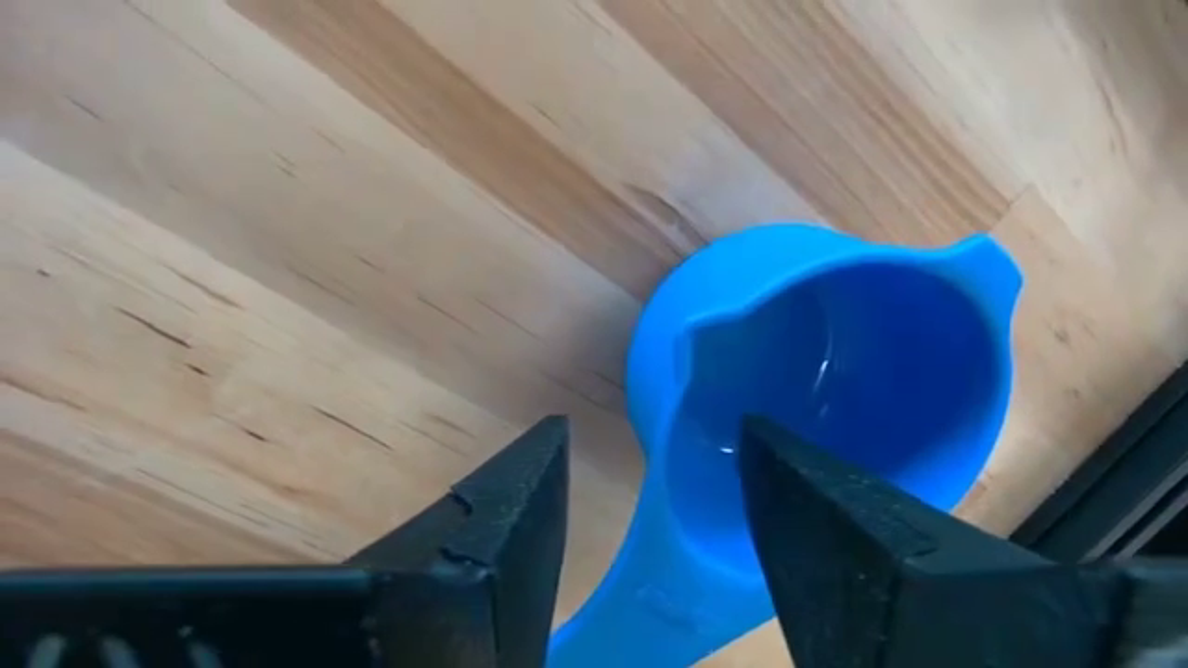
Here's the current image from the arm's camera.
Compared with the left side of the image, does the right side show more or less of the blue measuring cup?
More.
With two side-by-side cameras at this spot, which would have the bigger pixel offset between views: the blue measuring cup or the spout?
The spout.
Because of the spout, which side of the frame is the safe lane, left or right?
Left.
